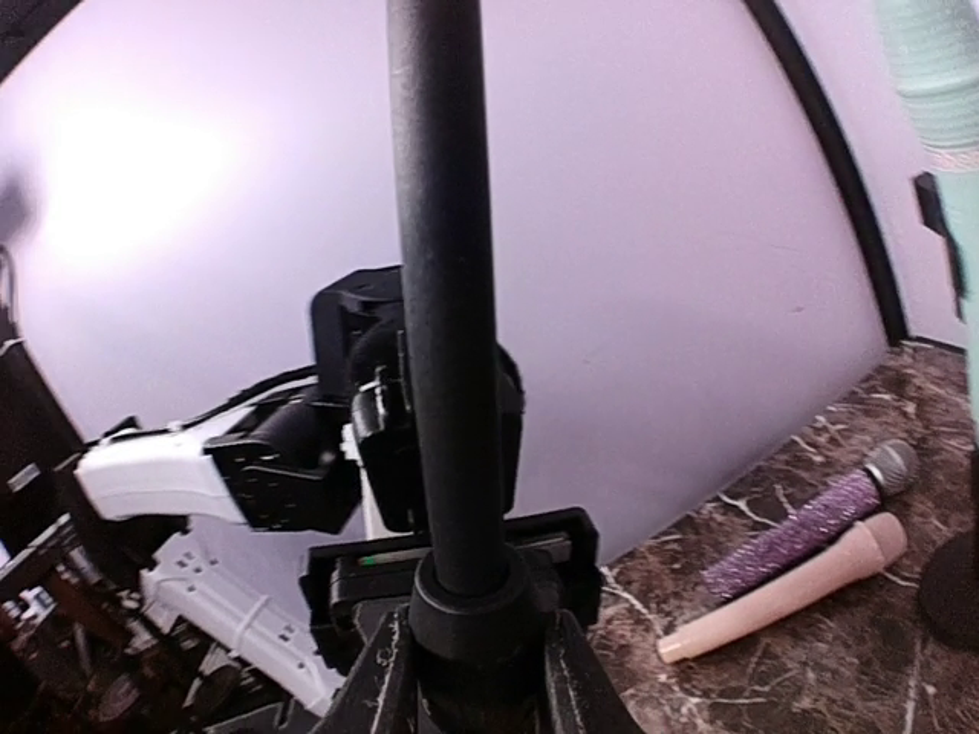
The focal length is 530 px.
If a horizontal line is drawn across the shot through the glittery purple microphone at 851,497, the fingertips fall below it.
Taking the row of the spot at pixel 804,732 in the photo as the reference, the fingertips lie above it.
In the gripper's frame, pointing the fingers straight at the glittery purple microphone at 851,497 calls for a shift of 34 centimeters right and 18 centimeters down.
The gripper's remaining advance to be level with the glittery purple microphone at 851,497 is 23 centimeters.
